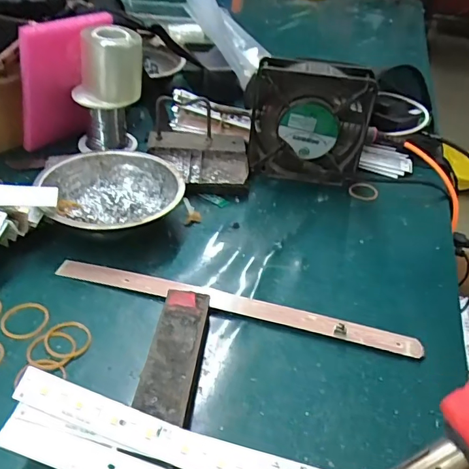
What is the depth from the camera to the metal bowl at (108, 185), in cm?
43.0
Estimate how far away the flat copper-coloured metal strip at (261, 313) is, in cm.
35.4
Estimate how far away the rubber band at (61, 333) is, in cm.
32.0
